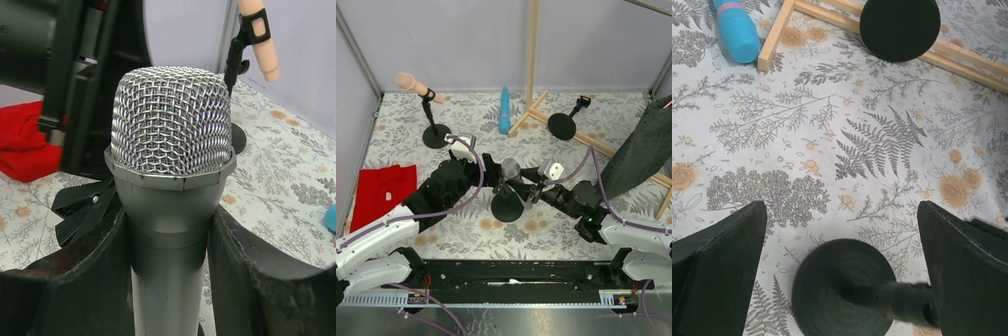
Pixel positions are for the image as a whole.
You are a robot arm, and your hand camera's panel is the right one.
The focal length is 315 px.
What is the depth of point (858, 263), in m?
0.330
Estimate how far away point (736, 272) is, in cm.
10.6
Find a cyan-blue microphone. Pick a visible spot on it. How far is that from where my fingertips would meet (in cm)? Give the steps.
Where the fingertips would meet: pixel (844, 203), depth ≈ 14.9 cm
Cyan-blue microphone: pixel (733, 21), depth ≈ 37.7 cm
Forward = object depth - fingertip depth = 37.7 - 14.9 = 22.8 cm
Right of the fingertips ≈ -13.7 cm
Down from the fingertips ≈ -19.2 cm
Straight-line distance = √(forward² + right² + down²) = √(22.8² + (-13.7)² + (-19.2)²) = 32.8 cm
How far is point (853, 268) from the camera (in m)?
0.326
